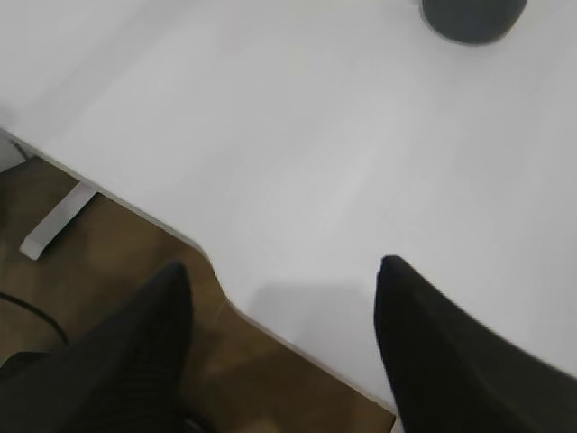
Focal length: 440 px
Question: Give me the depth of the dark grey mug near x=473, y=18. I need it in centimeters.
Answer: 35.9

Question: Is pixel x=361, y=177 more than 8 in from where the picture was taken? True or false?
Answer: True.

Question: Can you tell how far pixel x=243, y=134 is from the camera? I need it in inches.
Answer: 13.4

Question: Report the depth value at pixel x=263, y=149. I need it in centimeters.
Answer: 33.3

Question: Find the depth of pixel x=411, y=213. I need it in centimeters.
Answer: 30.6

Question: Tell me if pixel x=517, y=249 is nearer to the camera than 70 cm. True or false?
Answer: True.

